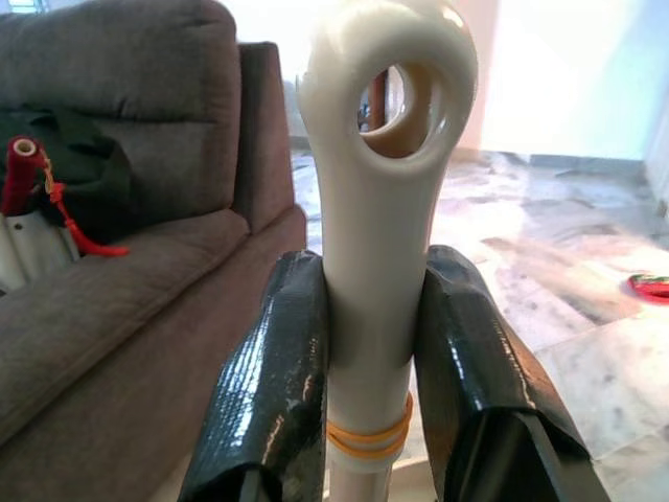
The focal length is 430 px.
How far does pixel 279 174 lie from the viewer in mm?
967

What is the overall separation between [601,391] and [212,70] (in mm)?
1181

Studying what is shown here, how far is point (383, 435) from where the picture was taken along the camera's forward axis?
103 mm

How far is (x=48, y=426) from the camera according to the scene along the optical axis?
0.515 meters

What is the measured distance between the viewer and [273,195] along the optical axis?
3.139 ft

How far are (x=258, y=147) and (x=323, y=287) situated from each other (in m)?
0.862

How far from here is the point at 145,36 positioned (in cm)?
78.3

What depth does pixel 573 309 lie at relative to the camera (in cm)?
137.6

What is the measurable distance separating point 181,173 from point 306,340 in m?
0.818

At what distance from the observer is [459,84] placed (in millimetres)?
64

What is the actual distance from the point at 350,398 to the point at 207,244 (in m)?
0.749

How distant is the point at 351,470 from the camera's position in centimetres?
10.5

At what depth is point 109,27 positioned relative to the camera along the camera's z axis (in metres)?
0.796

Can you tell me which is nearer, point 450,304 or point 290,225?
point 450,304

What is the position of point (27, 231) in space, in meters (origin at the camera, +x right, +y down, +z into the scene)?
(-0.530, -0.032, 0.733)

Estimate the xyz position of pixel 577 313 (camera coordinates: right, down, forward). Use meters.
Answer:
(0.773, 0.201, 1.359)

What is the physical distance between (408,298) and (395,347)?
12 mm

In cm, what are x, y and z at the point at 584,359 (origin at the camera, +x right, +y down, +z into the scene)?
(69.5, 30.4, 118.7)

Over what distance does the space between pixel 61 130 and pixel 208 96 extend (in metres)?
0.288

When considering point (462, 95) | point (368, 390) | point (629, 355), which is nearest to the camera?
point (462, 95)

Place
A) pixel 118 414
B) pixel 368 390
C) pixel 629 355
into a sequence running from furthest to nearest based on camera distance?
pixel 629 355, pixel 118 414, pixel 368 390

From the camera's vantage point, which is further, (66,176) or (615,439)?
(615,439)

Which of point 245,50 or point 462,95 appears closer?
point 462,95
